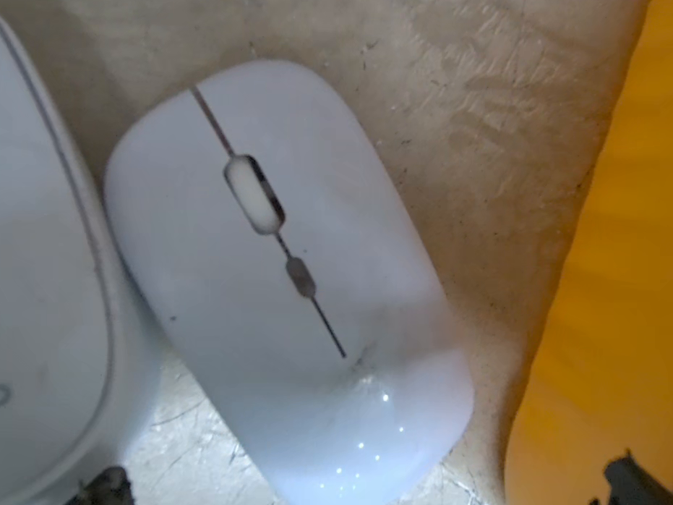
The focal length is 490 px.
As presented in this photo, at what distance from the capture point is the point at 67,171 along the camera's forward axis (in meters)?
0.09

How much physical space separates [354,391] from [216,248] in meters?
0.04

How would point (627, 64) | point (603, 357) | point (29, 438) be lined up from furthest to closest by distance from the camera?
point (627, 64) → point (603, 357) → point (29, 438)

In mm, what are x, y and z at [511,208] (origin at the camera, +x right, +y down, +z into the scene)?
(53, -13, 141)

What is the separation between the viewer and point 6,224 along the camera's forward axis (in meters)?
0.09

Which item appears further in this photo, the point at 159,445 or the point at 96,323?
the point at 159,445

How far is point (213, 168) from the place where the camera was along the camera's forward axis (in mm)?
98

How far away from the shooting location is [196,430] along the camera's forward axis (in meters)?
0.13

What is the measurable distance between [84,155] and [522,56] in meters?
0.12

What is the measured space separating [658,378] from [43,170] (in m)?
0.13

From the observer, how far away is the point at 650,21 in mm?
135

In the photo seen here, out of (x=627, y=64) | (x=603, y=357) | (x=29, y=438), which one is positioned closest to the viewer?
(x=29, y=438)

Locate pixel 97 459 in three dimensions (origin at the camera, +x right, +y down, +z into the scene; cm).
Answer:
(-4.4, 3.5, 9.7)

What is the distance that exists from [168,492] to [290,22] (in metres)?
0.11

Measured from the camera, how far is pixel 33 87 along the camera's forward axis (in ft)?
0.30

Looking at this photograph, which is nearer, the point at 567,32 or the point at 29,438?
the point at 29,438

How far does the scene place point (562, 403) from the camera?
0.13 m

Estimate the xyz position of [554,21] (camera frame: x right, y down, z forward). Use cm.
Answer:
(6.4, -6.3, 13.2)

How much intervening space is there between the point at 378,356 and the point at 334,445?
1.9 centimetres

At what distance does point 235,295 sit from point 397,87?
0.217 ft

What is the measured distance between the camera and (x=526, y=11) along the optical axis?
0.13 metres

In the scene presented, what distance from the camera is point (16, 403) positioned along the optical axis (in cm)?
8.9
